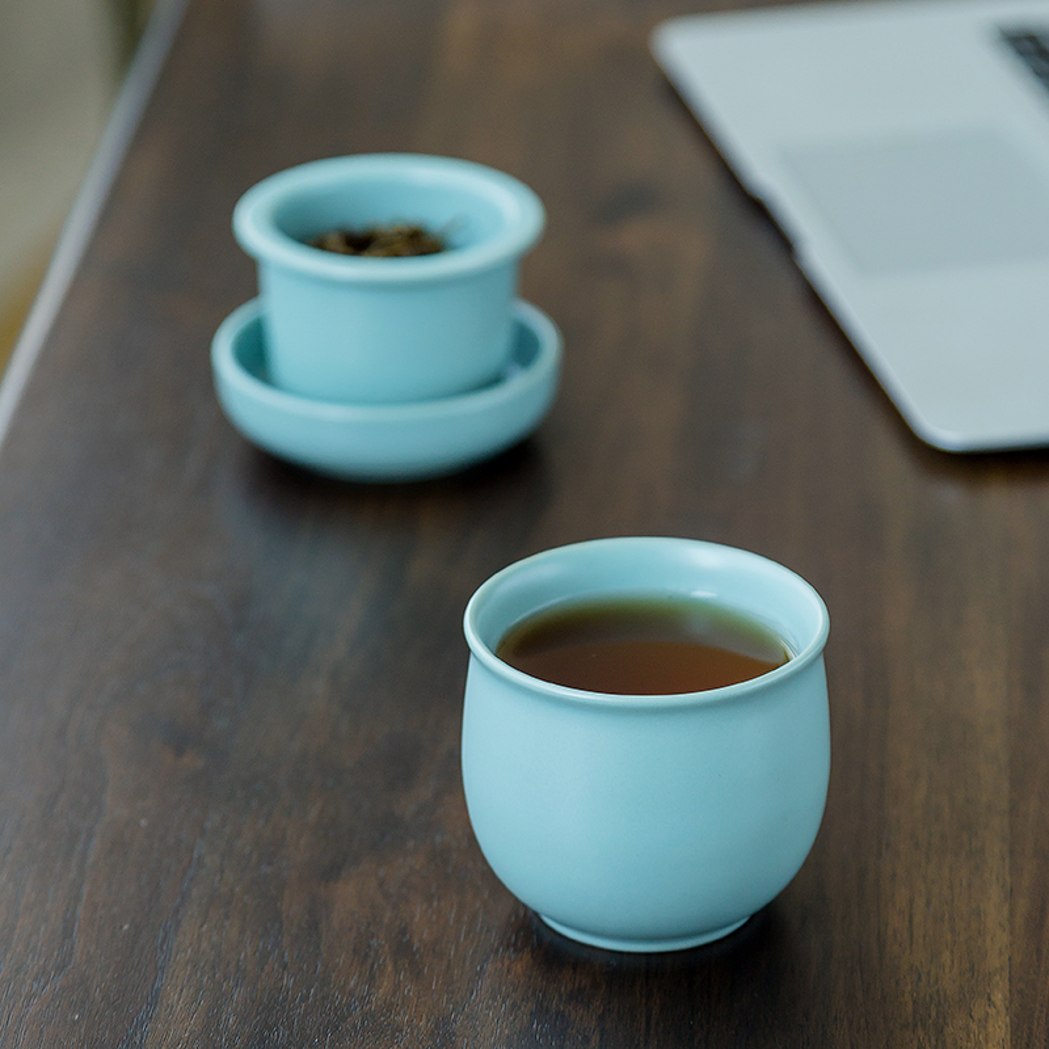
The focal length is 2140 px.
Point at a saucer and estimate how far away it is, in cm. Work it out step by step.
Pixel: (387, 422)
Edges: (224, 409), (547, 409)
Apparent size = 547 - 224 = 323 px
Physical size ≈ 10.0 cm
Distance from the camera = focal length * physical size / apparent size = 2140 * 10.0 / 323 = 66.3 cm
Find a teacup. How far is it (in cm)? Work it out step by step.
Pixel: (647, 758)
Edges: (631, 947), (666, 538)
Apparent size = sqrt((666 - 631)^2 + (947 - 538)^2) = 410 px
Physical size ≈ 8.8 cm
Distance from the camera = focal length * physical size / apparent size = 2140 * 8.8 / 410 = 45.9 cm
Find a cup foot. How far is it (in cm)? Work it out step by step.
Pixel: (644, 943)
Edges: (544, 922), (749, 919)
Apparent size = sqrt((749 - 544)^2 + (922 - 919)^2) = 205 px
Physical size ≈ 4.6 cm
Distance from the camera = focal length * physical size / apparent size = 2140 * 4.6 / 205 = 48.0 cm
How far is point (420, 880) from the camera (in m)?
0.507
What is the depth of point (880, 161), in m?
0.873
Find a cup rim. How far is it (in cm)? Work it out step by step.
Pixel: (644, 699)
Edges: (463, 631), (828, 631)
Apparent size = 828 - 463 = 365 px
Physical size ≈ 7.6 cm
Distance from the camera = focal length * physical size / apparent size = 2140 * 7.6 / 365 = 44.6 cm
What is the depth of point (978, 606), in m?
0.604
